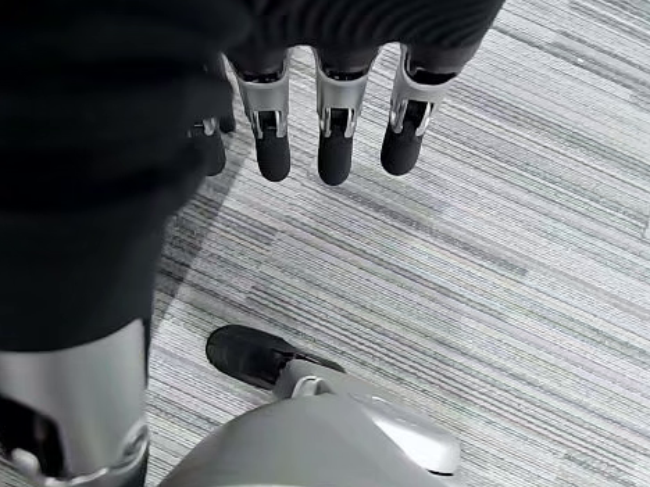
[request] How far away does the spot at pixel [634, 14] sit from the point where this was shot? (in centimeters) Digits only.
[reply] 69.1
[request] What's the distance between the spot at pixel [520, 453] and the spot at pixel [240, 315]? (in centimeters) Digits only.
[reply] 39.0
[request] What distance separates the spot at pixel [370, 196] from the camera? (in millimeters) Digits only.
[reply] 597
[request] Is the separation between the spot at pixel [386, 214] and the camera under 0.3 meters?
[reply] No.
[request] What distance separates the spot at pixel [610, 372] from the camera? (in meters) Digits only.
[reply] 0.571
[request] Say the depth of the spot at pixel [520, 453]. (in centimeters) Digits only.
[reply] 54.0
